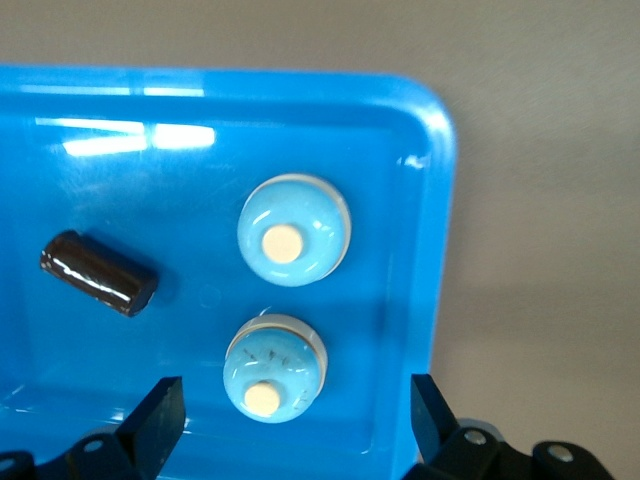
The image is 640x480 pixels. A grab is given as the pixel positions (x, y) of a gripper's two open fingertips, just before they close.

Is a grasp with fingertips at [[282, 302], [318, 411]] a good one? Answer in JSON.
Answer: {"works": true}

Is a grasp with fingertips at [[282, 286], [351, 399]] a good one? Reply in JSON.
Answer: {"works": false, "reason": "slips"}

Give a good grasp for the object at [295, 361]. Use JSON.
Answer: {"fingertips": [[214, 334], [340, 386]]}

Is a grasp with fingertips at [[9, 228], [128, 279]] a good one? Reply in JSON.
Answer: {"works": false, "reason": "finger_hits_object"}

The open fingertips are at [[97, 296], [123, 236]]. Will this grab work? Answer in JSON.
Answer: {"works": true}

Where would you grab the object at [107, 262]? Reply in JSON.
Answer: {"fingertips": [[56, 228], [160, 312]]}

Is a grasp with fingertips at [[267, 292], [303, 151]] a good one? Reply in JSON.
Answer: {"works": true}

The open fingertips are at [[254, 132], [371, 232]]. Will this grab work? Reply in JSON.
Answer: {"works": false, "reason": "slips"}

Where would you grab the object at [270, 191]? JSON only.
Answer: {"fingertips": [[239, 178], [354, 274]]}

